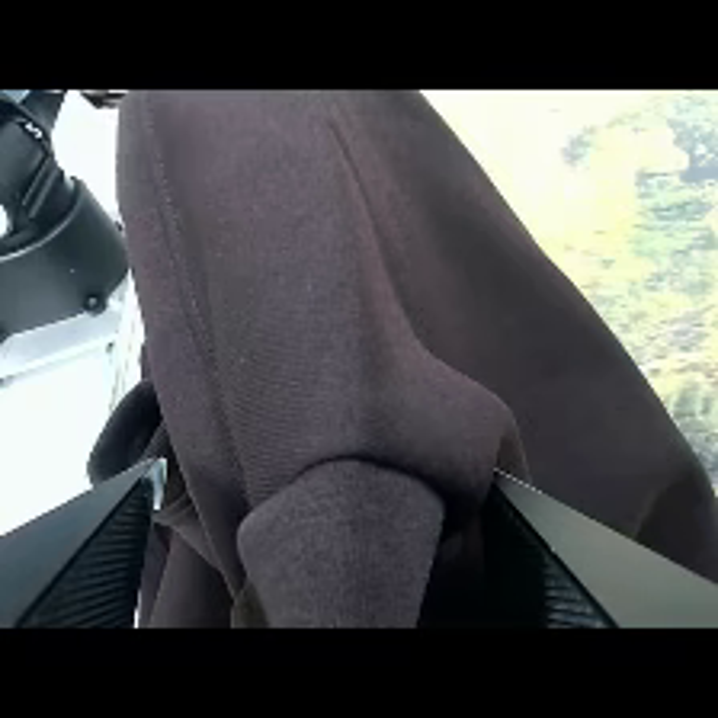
Input: What's the z-distance of the surface at 623,165 from the camera?
Output: 50.3 cm
Input: What is the depth value of the surface at 713,258?
Output: 42.9 cm
Input: How far back from the lens is the surface at 46,415?
Output: 58.2 cm
Input: The surface at 677,209 closer than 20 cm to the lens? Write 1 for yes and 0 for no.
Output: 0
Input: Along the viewing direction, how far away is the surface at 629,133?
Output: 52.0 cm
Input: Camera-to-surface at 661,209 range?
Output: 46.5 cm
